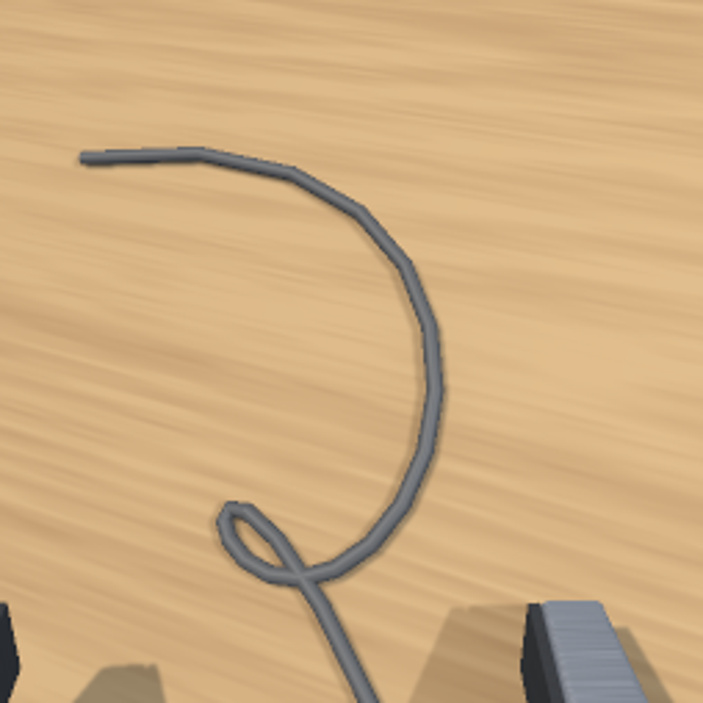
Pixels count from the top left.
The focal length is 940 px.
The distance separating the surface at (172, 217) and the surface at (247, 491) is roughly 58 mm.
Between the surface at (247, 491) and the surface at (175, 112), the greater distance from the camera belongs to the surface at (175, 112).
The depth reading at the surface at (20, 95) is 207 mm.
